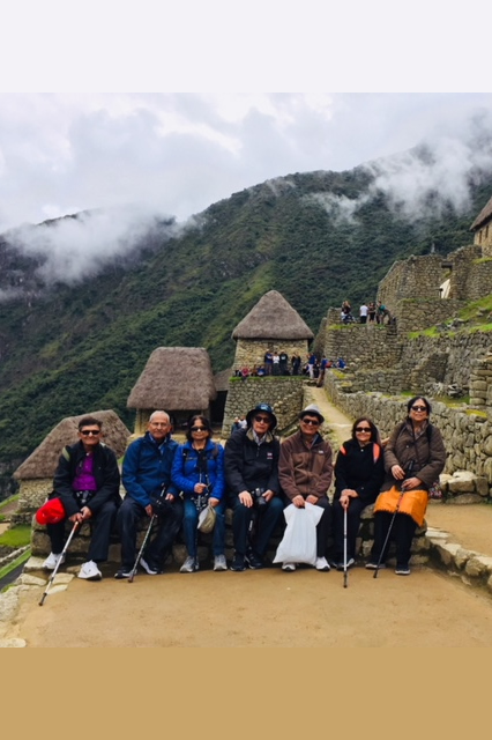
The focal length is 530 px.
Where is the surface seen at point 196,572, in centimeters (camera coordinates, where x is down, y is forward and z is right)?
(162, 425, -39)

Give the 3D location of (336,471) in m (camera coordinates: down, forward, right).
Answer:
(0.84, 4.43, 0.75)

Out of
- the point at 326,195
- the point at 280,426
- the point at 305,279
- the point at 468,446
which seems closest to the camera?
the point at 468,446

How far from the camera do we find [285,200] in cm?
5834

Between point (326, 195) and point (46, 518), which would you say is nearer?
point (46, 518)

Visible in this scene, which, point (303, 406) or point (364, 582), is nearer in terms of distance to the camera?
point (364, 582)

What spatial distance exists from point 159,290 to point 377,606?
185ft

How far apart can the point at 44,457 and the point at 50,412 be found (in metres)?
23.9

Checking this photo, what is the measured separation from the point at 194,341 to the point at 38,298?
42.5 meters

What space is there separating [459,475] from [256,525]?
3.16m

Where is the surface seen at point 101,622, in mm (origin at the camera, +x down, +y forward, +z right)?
(1544, 3260, -887)

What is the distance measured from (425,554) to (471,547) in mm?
467

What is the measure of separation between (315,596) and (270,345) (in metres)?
16.1

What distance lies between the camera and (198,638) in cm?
300

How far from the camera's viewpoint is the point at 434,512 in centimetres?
575

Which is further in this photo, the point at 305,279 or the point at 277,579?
the point at 305,279

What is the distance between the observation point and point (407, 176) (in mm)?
55750

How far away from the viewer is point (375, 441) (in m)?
4.55

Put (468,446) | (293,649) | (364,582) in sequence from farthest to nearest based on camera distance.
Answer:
(468,446) > (364,582) > (293,649)

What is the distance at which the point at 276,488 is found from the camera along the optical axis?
171 inches

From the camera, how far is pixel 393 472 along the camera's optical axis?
433 cm

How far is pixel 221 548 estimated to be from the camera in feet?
14.1

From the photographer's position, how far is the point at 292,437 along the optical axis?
15.0ft
